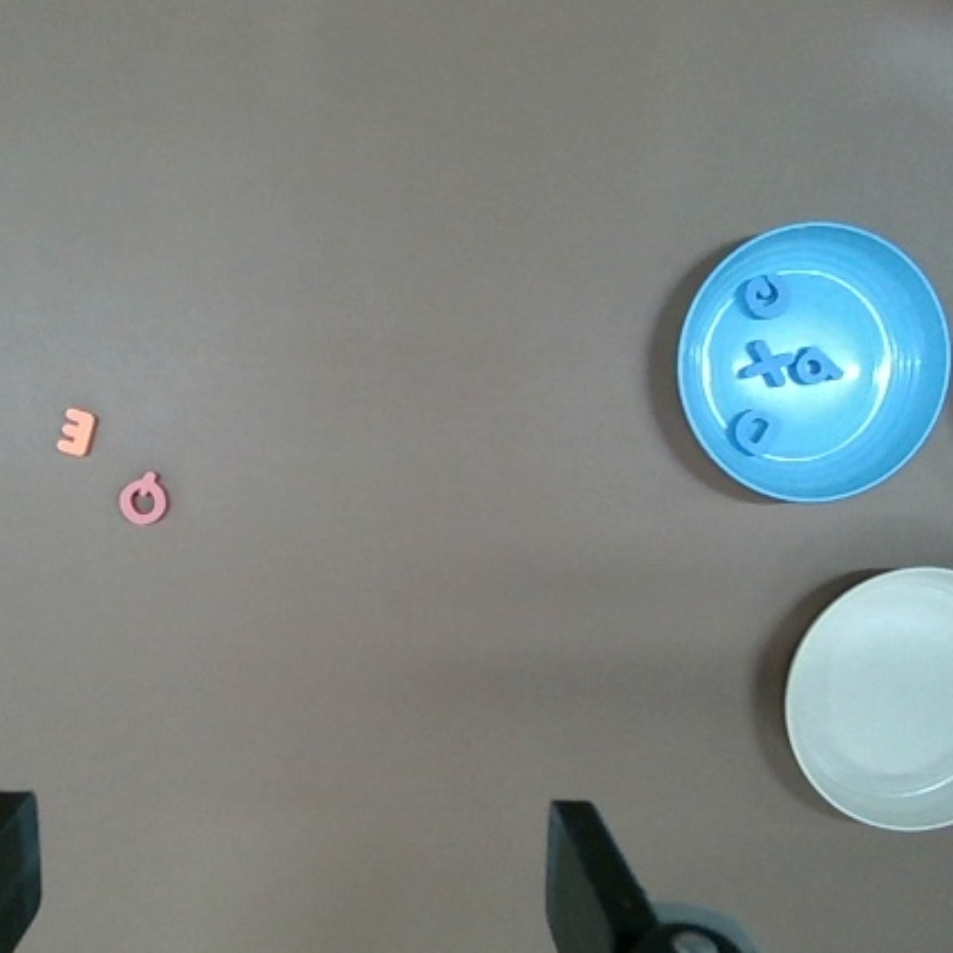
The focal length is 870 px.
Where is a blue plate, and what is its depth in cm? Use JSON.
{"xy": [817, 329], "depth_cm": 63.0}
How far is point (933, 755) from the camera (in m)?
0.652
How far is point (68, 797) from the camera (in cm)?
64.9
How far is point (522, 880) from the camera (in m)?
0.661
